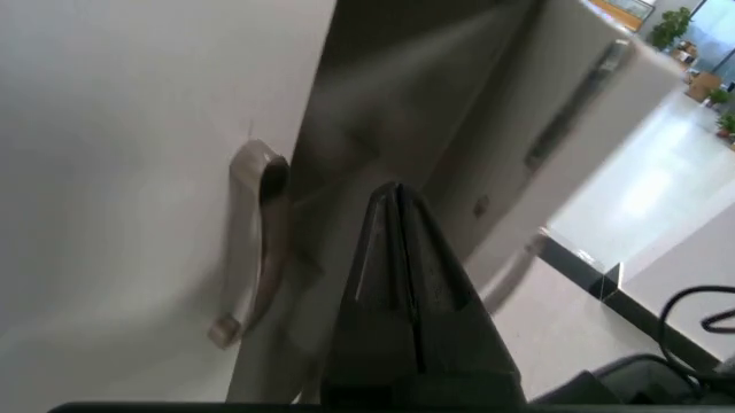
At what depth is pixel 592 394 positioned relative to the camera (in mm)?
273

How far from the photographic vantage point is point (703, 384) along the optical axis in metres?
0.277

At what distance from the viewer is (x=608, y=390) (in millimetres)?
278
